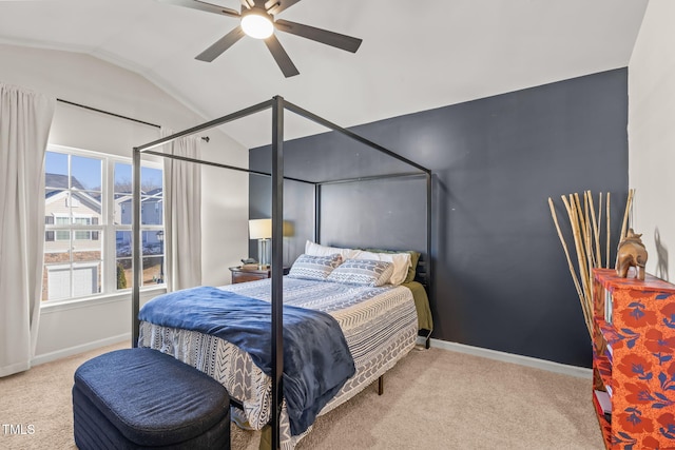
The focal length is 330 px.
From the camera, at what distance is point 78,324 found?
3.21 meters

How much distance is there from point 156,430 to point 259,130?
387 cm

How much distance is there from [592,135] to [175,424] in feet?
11.2

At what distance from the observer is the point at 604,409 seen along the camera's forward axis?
1.91 metres

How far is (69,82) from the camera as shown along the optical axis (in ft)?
10.3

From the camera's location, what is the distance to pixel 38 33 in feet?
9.04

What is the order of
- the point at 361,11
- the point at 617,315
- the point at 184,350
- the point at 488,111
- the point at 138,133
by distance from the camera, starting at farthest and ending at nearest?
the point at 138,133
the point at 488,111
the point at 361,11
the point at 184,350
the point at 617,315

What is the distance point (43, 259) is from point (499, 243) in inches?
164

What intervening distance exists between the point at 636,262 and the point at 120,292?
4.38 meters

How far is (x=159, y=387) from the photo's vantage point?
1601mm

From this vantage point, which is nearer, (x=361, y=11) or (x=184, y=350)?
(x=184, y=350)

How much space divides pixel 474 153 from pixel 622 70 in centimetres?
120

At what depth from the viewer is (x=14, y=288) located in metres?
2.71

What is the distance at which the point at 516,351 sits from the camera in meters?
2.95

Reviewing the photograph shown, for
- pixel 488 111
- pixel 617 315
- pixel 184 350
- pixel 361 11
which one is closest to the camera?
pixel 617 315

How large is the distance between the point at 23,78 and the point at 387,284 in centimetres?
370

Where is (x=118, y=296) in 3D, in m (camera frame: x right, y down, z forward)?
(-2.35, 0.77, 3.51)

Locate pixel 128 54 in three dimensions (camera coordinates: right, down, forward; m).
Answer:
(-2.13, -1.74, 3.34)

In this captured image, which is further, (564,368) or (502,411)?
(564,368)

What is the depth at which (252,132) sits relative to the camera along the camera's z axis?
461 cm

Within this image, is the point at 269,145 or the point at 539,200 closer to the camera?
the point at 539,200

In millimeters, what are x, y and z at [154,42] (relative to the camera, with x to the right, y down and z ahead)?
(-1776, -1771, 3178)

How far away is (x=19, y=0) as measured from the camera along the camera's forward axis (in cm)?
240
